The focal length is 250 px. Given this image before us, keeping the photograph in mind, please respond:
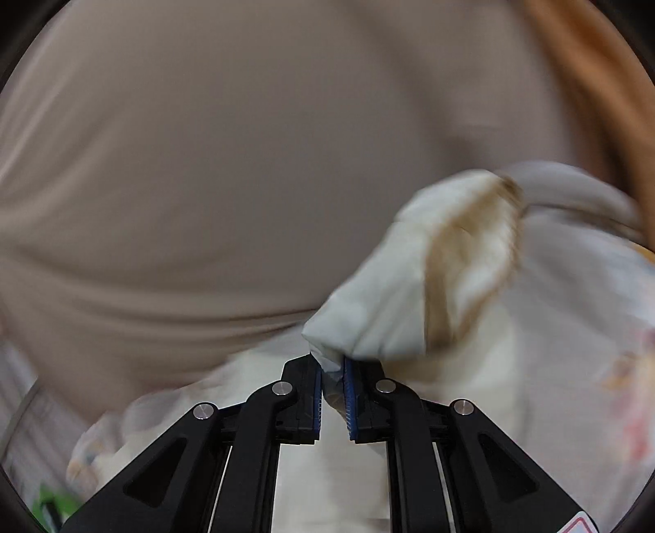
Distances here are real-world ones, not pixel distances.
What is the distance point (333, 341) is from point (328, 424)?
0.251 m

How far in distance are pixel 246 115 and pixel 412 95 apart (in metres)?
0.233

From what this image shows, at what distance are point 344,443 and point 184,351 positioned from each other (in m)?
0.417

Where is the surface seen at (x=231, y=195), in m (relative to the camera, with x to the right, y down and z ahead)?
(-0.137, -0.110, 0.329)

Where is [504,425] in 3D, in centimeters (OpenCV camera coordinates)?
(16.8, 14.5, 16.1)

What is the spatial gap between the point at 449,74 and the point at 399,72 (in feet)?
0.235

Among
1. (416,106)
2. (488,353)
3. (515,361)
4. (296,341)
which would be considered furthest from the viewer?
(296,341)

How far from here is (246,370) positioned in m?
0.408

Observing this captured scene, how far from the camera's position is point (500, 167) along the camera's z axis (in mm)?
265

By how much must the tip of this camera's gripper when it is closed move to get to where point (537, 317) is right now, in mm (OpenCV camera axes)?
(235, 13, 78)

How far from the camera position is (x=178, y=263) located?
36.5cm

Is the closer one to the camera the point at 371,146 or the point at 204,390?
the point at 371,146

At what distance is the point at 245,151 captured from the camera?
29.9cm

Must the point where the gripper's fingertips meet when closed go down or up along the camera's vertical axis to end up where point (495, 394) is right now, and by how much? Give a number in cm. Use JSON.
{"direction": "down", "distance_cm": 8.7}

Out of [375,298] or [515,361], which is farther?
[515,361]

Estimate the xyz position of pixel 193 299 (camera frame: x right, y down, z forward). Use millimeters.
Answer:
(-245, 48, 410)

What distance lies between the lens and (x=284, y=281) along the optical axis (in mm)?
433

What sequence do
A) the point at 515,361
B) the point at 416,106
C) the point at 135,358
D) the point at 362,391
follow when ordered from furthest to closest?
the point at 135,358 → the point at 416,106 → the point at 515,361 → the point at 362,391

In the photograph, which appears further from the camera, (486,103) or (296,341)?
(296,341)

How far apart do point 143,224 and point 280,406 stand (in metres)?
0.384

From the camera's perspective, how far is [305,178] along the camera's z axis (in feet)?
1.110

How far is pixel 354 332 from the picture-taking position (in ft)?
0.287

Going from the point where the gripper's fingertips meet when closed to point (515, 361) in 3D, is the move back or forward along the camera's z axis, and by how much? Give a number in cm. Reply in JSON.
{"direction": "forward", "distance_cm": 7.1}

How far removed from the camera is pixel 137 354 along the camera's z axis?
0.467 metres

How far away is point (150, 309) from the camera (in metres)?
0.399

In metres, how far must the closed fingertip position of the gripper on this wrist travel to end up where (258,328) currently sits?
0.378

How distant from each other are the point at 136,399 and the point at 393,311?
76.8 cm
